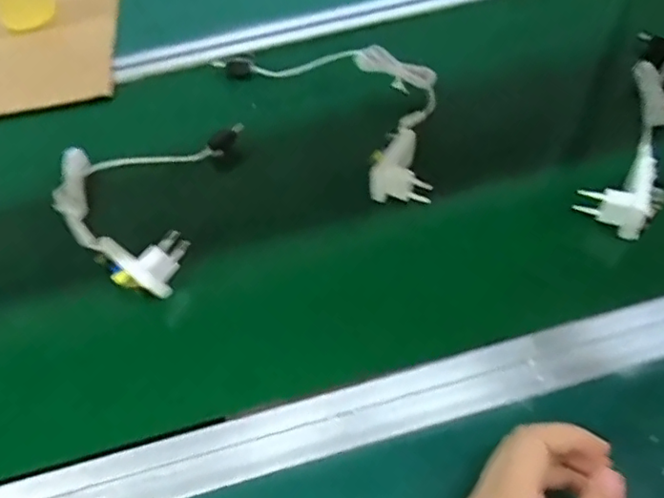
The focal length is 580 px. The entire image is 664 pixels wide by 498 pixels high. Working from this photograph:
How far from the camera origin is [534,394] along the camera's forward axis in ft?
1.310

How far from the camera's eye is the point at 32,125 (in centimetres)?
63.8

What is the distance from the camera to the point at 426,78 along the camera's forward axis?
56.5cm

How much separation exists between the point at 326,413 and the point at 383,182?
0.207m

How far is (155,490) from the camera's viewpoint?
1.225 feet

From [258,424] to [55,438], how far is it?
0.693 metres

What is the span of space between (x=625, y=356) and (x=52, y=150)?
2.017 ft

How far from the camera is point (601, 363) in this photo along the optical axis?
407 mm

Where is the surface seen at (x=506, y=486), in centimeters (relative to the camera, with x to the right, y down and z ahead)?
(8.9, 12.1, 29.7)

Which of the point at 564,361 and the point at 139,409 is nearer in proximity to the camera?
the point at 564,361

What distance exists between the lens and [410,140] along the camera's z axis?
499 millimetres

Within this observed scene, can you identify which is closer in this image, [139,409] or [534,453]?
[534,453]

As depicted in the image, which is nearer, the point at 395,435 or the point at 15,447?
the point at 395,435

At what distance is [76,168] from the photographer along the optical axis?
526 millimetres

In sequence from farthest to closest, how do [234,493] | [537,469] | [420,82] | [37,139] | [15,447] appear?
[15,447]
[37,139]
[420,82]
[234,493]
[537,469]

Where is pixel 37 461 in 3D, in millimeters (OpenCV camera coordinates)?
(-467, 336, 910)

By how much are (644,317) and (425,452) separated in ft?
0.608

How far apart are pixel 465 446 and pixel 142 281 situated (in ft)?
0.838

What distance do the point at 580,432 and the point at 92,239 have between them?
1.225 feet

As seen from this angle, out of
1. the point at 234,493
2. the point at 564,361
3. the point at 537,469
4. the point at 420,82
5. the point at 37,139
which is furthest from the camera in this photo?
the point at 37,139

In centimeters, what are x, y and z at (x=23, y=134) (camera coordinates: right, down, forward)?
(-34.4, -12.7, 64.0)

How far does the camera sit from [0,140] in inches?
25.15

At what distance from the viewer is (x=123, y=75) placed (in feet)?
2.064
